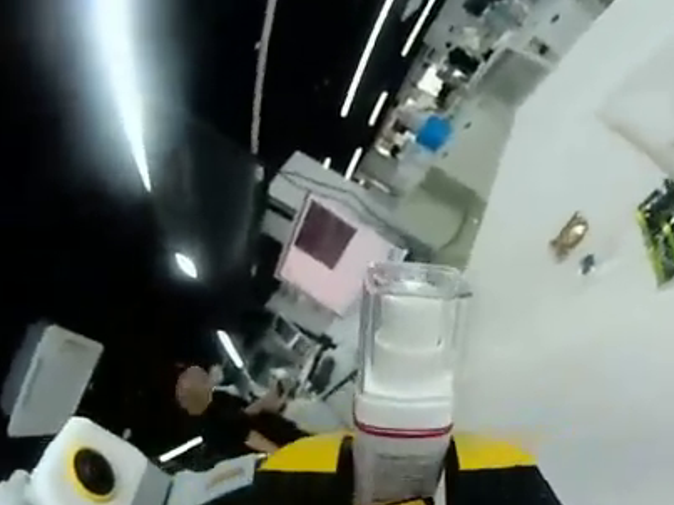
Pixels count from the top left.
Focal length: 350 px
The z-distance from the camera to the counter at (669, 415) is 5.3 inches.
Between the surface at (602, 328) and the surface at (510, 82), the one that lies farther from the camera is the surface at (510, 82).
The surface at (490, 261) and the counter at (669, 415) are 19.5 inches apart.
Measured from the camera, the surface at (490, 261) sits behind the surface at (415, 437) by 21.0 inches.
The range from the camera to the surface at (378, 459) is 3.4 inches.
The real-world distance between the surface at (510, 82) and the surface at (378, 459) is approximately 89.5 inches.
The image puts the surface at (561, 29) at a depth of 61.7 inches.
